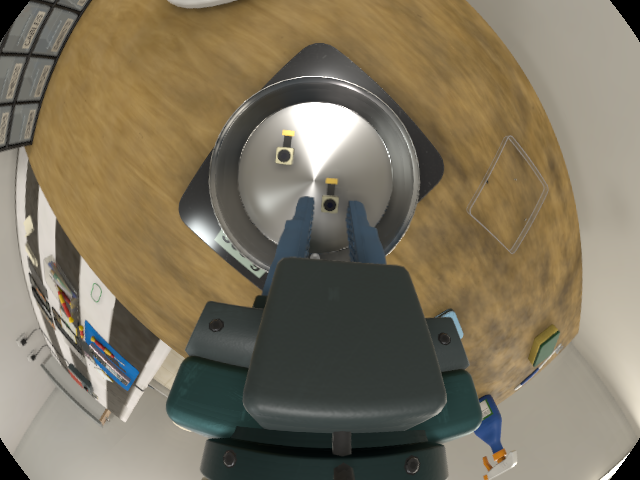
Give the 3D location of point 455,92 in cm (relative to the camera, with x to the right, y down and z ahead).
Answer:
(13.5, -14.6, 16.3)

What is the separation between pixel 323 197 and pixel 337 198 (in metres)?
0.01

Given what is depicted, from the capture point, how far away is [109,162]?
0.19m

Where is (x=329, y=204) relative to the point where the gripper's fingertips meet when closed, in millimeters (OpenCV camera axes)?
(-1, -4, 6)

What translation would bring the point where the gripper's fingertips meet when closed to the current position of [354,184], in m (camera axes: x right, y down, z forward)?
(0.020, -0.021, 0.008)

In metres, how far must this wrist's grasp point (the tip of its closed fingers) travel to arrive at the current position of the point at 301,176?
0.04

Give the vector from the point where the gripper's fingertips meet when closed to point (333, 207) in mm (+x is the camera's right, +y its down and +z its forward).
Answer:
(3, -2, 6)

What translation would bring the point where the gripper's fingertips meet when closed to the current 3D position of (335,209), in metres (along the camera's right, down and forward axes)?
(0.004, 0.000, 0.008)

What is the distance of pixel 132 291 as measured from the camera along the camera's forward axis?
266 mm

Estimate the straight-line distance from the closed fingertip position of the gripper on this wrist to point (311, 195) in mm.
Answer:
23

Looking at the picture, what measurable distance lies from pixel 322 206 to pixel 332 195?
1.2 centimetres

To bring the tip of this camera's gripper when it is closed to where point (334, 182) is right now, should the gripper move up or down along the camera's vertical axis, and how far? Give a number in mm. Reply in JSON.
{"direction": "up", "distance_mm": 21}

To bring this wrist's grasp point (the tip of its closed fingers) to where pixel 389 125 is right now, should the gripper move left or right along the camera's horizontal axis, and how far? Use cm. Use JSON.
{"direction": "right", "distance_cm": 4.0}

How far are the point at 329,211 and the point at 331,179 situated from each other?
25 mm

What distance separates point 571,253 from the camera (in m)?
0.22

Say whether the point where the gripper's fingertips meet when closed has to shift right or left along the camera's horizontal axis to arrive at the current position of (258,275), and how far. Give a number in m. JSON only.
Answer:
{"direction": "left", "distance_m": 0.070}

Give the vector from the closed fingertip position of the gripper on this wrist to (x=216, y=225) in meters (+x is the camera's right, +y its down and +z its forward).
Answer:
(-0.108, 0.009, 0.036)

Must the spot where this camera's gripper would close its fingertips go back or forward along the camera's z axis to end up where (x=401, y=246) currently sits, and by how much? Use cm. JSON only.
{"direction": "forward", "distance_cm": 5.9}

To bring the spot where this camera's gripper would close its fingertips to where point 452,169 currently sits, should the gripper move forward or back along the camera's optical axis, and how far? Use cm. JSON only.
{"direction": "forward", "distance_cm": 2.7}

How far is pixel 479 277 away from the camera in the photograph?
9.40 inches
